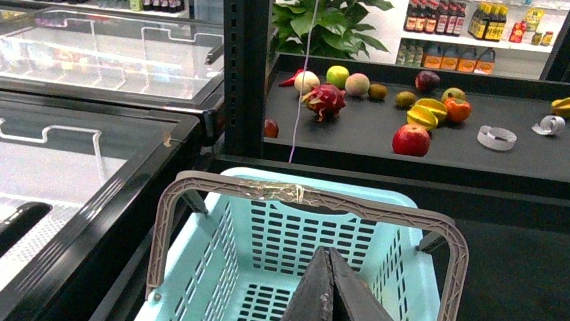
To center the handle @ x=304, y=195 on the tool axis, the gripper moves 0.4 inches to the right and 4.6 inches down.
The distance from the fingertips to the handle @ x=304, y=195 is 10.0 inches.
